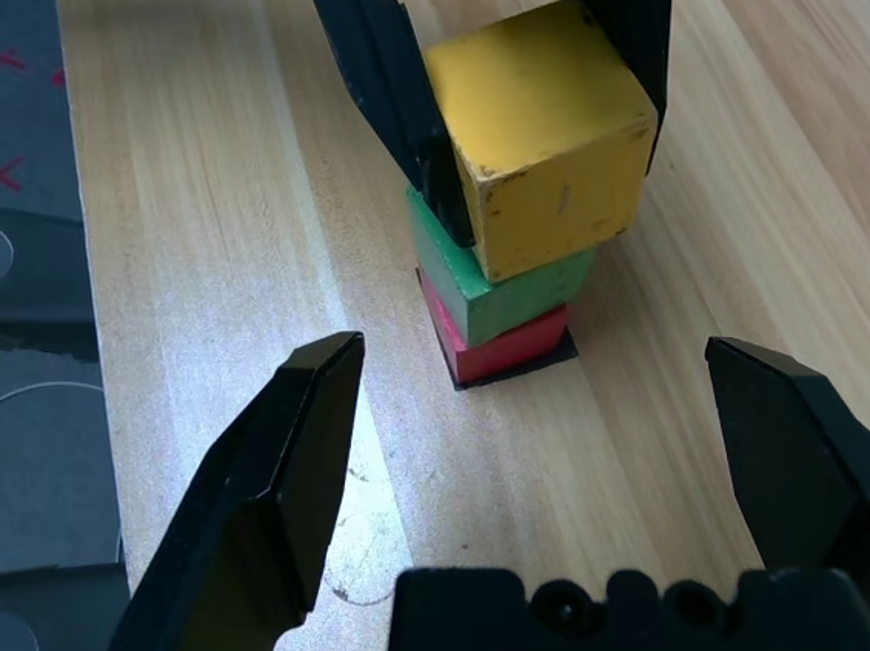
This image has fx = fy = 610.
For a loop over y counting down from height-1 in top-left-origin pixel coordinates, which is reached first, the yellow block at (548, 117) or the red block at (535, 337)?
=> the red block
If the robot must leave behind whichever item appears nearer the top of the photo, which of the green block at (487, 310) or the yellow block at (548, 117) does it take?
=> the green block
